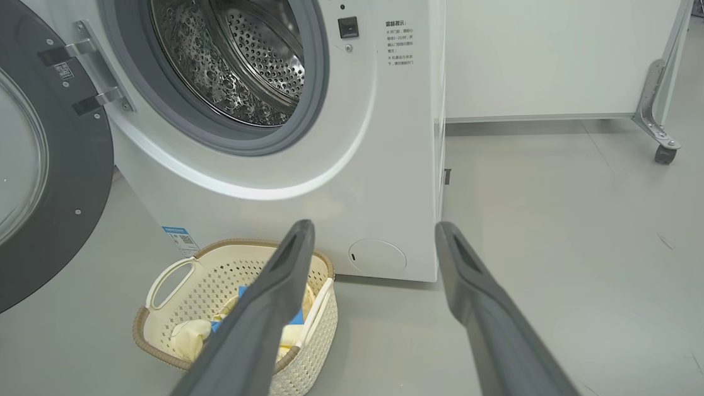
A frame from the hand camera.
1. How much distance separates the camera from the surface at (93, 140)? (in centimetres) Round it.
45 cm
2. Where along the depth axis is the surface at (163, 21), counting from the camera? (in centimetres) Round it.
48 cm
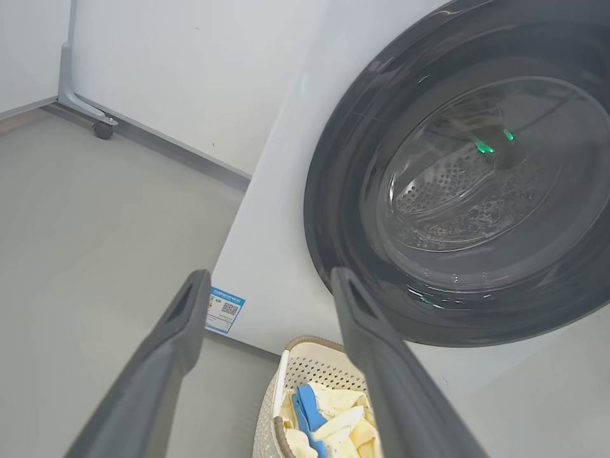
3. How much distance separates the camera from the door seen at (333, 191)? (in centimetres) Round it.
38 cm
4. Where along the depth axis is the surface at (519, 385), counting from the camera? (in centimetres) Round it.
95 cm
